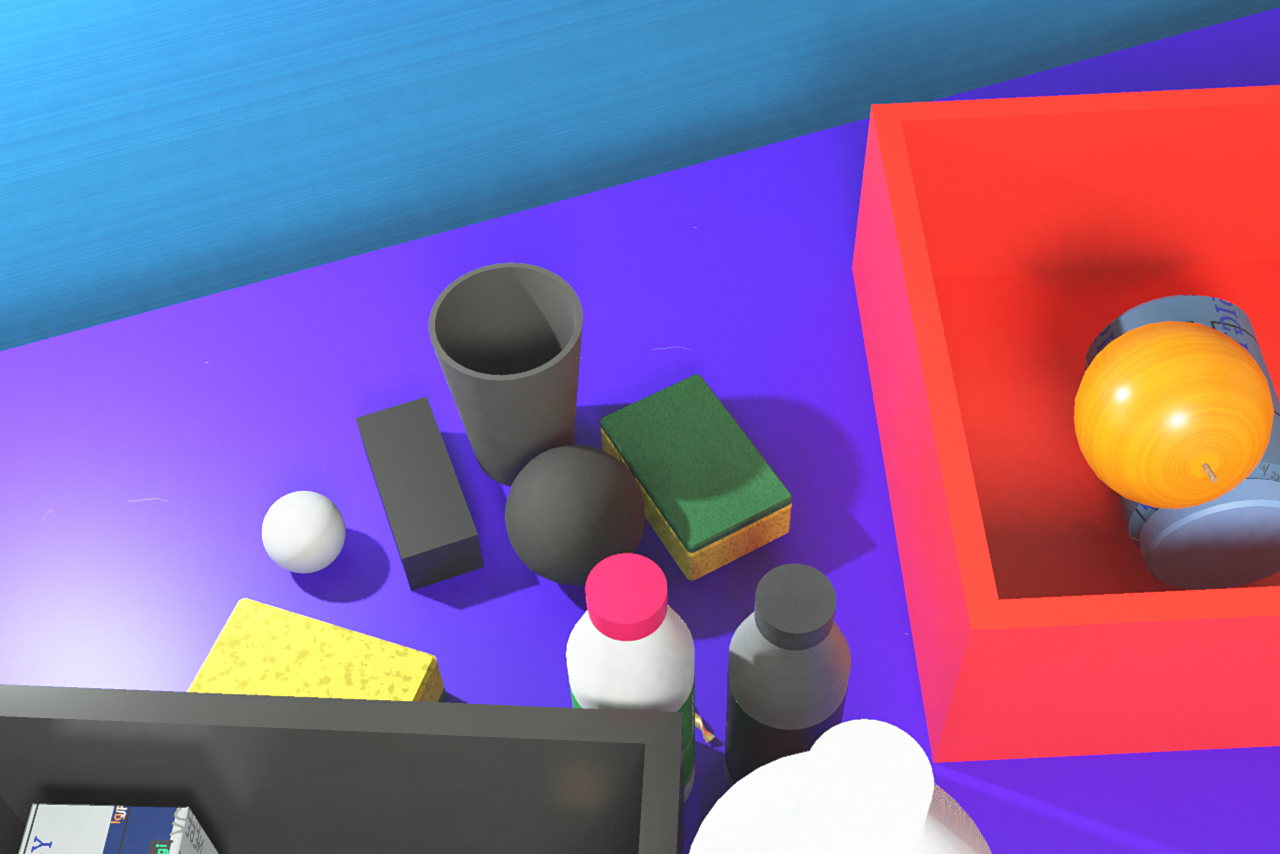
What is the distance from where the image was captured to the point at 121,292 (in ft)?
3.42

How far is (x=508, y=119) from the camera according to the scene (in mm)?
1040

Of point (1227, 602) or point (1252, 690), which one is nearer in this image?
point (1227, 602)

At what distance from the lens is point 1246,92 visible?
78.3cm

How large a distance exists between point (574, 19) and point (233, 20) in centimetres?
21.3

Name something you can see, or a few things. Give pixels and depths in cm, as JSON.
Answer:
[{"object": "cup", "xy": [510, 340], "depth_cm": 78.6}]

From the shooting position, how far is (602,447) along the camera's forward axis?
80.0cm

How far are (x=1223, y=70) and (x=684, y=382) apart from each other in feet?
1.41

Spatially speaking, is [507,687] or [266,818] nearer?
[266,818]

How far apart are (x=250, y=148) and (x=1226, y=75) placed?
0.61 m

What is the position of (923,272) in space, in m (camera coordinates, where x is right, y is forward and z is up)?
(0.130, 0.717, 0.071)

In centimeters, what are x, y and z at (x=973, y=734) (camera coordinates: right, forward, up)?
(14.5, 68.0, -13.3)

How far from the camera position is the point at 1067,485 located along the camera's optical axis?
0.79 metres

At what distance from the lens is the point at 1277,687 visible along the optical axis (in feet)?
2.15

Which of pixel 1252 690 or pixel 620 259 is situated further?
pixel 620 259

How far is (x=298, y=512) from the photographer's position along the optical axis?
2.442ft

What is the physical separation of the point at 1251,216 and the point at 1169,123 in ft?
0.31

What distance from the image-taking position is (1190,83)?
3.166 ft
